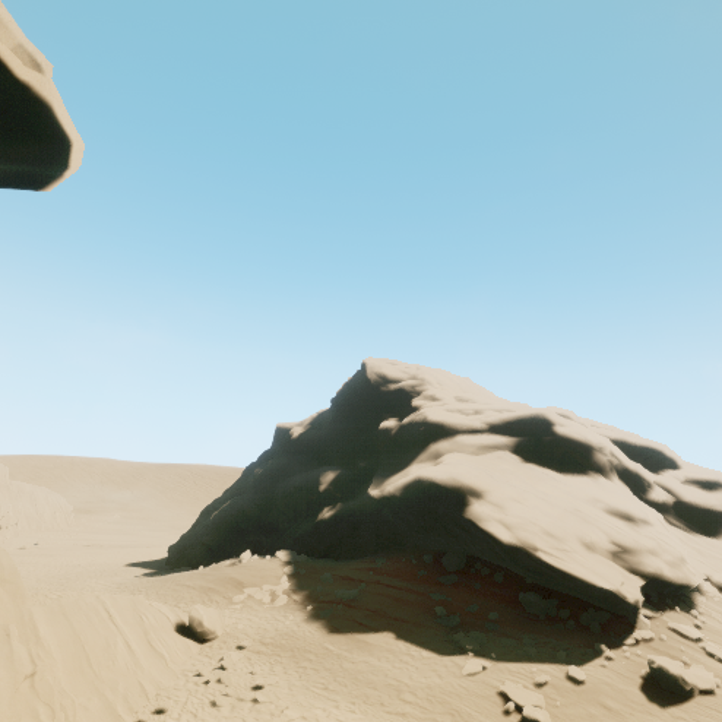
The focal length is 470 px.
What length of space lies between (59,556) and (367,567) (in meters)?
36.7

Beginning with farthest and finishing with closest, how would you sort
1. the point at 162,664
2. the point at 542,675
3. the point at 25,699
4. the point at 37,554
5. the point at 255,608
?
the point at 37,554 > the point at 255,608 > the point at 162,664 > the point at 542,675 > the point at 25,699

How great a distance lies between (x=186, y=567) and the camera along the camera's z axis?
33458mm

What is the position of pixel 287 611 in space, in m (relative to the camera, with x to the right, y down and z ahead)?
(-3.76, 12.84, 22.65)

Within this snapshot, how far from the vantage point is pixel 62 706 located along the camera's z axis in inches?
429

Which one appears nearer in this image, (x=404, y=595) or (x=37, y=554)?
(x=404, y=595)

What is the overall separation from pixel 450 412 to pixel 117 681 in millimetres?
28059

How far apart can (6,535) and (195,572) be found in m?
45.3

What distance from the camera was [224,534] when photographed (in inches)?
1491

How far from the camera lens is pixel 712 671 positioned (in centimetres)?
1614

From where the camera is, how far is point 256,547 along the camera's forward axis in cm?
3558

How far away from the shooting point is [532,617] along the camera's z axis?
766 inches

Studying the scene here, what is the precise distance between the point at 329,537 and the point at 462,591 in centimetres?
1239

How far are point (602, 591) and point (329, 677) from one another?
450 inches

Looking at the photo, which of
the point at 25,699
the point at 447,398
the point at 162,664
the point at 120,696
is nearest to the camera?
the point at 25,699

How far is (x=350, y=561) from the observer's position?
92.8 ft

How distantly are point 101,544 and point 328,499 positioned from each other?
133ft

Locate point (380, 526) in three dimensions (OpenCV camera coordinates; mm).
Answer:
(1251, 10698, 28978)

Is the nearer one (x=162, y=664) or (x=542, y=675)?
(x=542, y=675)

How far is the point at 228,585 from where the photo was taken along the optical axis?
26.3 meters

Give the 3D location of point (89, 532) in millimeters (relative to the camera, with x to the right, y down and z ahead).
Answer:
(-43454, 27758, 71924)

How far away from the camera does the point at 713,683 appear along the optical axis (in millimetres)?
15126

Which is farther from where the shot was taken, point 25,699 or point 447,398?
point 447,398
